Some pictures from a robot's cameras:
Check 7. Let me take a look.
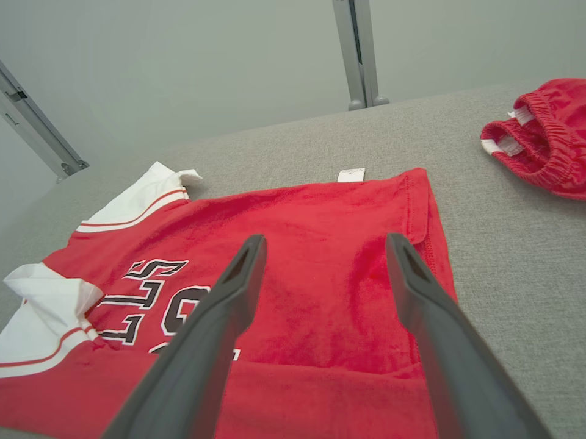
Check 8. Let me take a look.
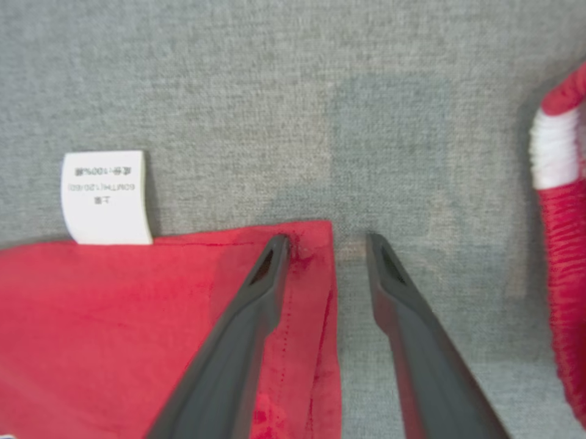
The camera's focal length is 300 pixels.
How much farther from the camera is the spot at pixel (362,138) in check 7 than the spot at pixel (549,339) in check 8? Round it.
27 cm

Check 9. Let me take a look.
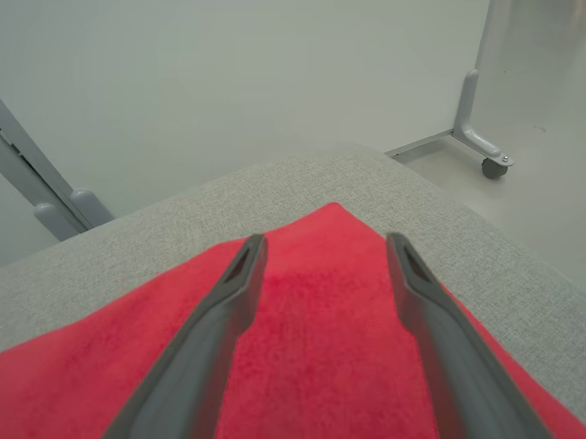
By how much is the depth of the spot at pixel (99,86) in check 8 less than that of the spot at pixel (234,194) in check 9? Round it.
23 cm

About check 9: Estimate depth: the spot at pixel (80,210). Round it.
48 cm

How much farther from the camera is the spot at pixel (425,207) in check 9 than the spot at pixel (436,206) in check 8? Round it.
16 cm

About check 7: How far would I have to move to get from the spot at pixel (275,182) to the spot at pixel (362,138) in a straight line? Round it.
12 cm

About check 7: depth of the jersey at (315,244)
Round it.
24 cm

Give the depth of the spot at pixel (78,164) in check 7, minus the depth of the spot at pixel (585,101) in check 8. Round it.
105 cm

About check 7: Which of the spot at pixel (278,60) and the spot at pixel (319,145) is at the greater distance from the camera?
the spot at pixel (278,60)

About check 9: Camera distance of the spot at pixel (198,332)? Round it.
8 cm

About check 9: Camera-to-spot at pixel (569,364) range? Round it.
15 cm

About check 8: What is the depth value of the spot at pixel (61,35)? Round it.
10 cm

